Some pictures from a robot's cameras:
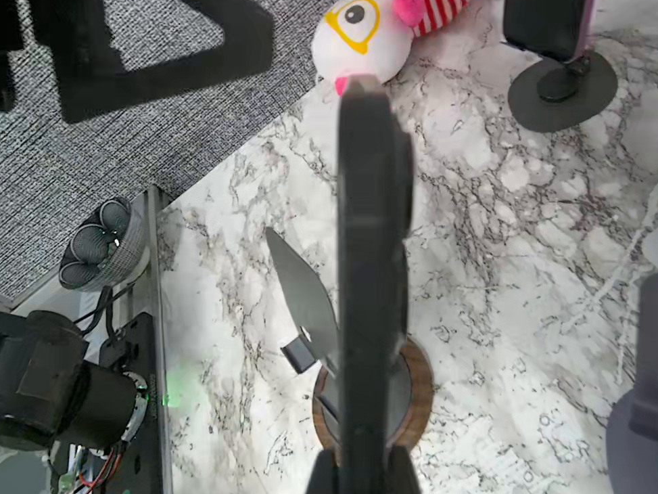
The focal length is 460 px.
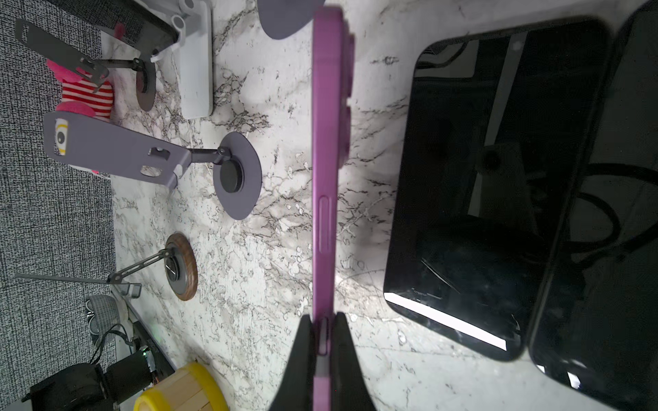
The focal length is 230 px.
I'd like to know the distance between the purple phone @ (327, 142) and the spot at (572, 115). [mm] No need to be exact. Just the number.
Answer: 107
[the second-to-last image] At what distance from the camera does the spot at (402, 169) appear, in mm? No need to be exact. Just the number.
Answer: 60
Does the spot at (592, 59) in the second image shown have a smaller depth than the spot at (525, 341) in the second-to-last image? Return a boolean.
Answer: True
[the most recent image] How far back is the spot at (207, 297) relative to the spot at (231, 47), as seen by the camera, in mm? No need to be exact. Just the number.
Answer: 74
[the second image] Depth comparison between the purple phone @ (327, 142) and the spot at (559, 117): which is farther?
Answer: spot at (559, 117)
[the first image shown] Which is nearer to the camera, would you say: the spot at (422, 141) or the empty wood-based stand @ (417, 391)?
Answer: empty wood-based stand @ (417, 391)
